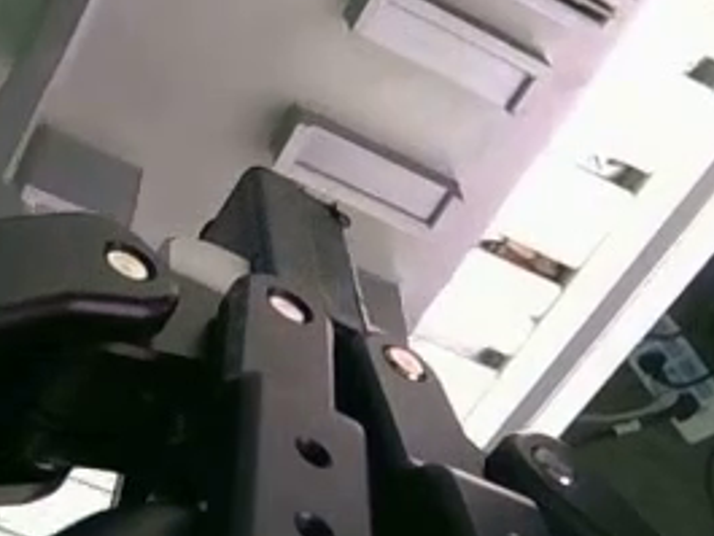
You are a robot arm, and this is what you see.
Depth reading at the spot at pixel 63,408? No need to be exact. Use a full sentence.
From the lens, the spot at pixel 63,408 is about 108 mm away.
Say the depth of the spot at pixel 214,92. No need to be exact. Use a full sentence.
Seen from the camera, the spot at pixel 214,92 lies at a depth of 322 mm.
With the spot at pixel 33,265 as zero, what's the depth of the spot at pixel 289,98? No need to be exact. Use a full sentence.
The depth gap between the spot at pixel 33,265 and the farther spot at pixel 289,98 is 220 mm.
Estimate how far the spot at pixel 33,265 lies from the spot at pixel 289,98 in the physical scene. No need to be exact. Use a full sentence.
The 3D distance between the spot at pixel 289,98 and the spot at pixel 33,265 comes to 226 mm.
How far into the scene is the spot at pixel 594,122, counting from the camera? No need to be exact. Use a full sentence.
In this image, the depth of the spot at pixel 594,122 is roughly 347 mm.
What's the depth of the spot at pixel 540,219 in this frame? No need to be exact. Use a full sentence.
The distance from the camera to the spot at pixel 540,219 comes out to 364 mm.
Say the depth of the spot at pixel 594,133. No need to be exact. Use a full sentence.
From the look of it, the spot at pixel 594,133 is 349 mm from the camera.
